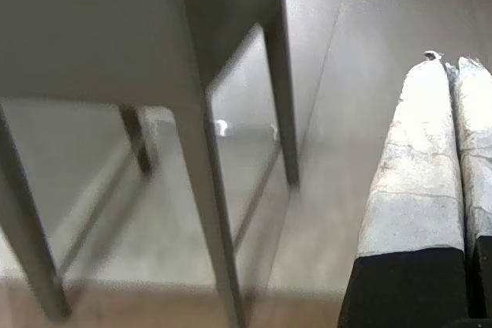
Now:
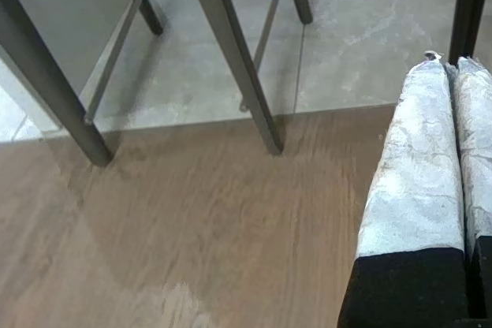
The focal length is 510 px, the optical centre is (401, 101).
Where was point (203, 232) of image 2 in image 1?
out of view
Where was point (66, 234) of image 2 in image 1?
out of view
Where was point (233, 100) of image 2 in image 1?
[206, 264]
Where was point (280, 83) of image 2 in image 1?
[255, 252]
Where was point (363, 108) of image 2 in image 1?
[334, 293]
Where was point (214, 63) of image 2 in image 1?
[195, 217]
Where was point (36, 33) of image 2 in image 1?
[30, 197]
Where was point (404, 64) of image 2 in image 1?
hidden
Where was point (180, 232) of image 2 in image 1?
out of view
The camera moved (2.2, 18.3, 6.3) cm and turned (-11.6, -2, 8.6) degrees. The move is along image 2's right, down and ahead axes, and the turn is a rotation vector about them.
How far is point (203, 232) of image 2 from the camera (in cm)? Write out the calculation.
Match in image 1: out of view, so can't triangulate
Estimated depth: about 88.6 cm
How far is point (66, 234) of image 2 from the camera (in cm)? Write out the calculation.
Match in image 1: out of view, so can't triangulate
Estimated depth: about 89.9 cm
